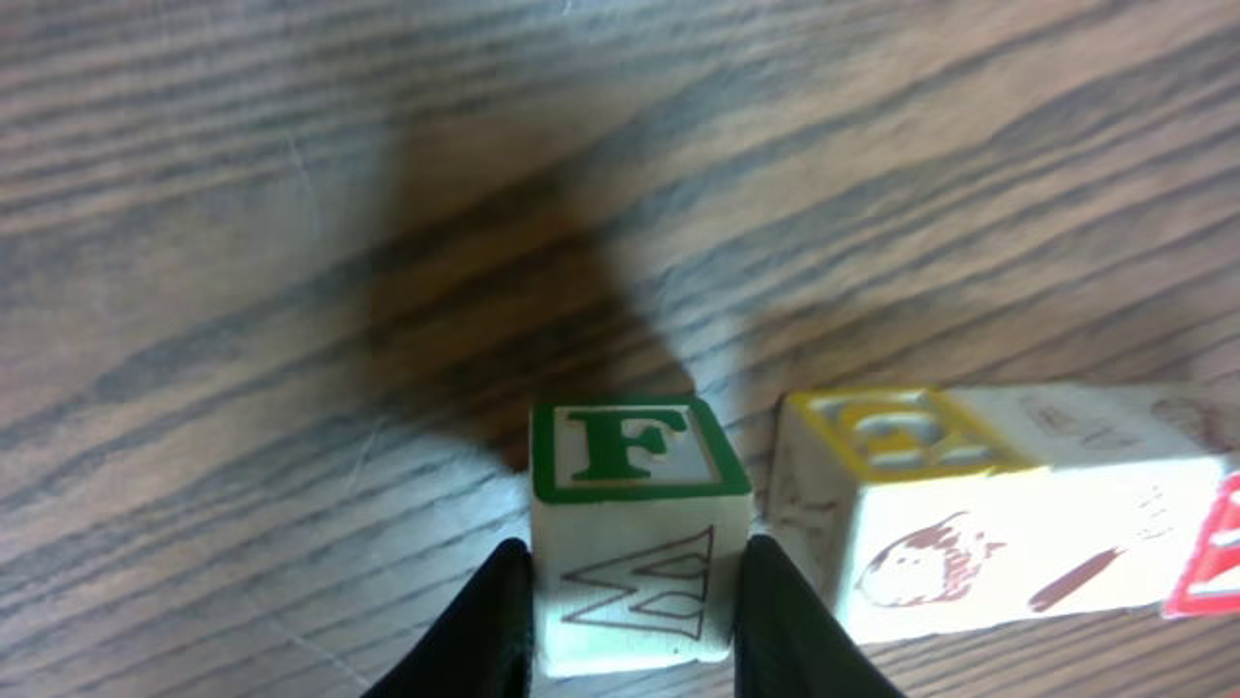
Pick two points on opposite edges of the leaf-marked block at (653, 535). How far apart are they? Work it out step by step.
True size ≈ 2.8 cm
Endpoints: (533, 538), (746, 533)
Size in pixels = √((746 - 533)² + (538 - 533)²) = 213 px
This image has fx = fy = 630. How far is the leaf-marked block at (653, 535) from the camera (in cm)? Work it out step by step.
Distance = focal length × true size / size in pixels = 630 × 2.8 / 213 = 8.3 cm
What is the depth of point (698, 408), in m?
0.10
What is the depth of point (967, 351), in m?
0.12
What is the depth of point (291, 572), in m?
0.11
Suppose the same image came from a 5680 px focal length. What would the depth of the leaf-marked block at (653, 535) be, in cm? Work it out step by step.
Distance = focal length × true size / size in pixels = 5680 × 2.8 / 213 = 74.7 cm
